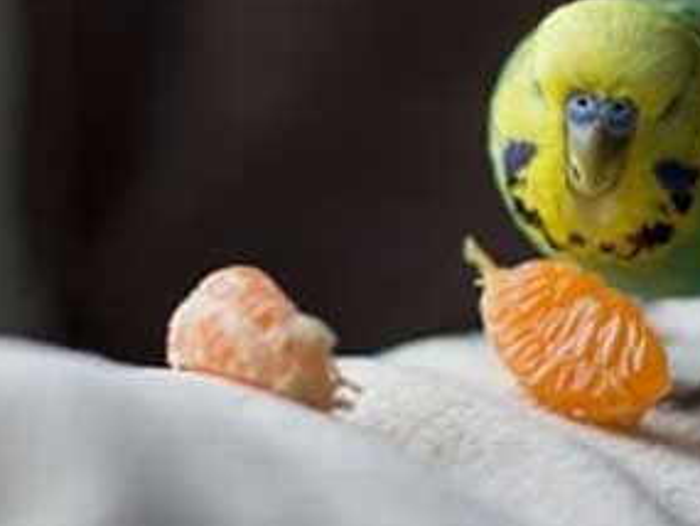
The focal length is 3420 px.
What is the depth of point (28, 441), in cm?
35.3
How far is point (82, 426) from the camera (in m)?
0.36
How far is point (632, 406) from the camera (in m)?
0.42
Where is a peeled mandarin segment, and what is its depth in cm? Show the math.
Location: (573, 340)
Endpoints: (465, 254), (654, 404)
Size in pixels = √((654 - 465)² + (404 - 254)²) = 241 px
Actual size ≈ 3.0 cm
Depth = focal length × actual size / size in pixels = 3420 × 3.0 / 241 = 42.6 cm
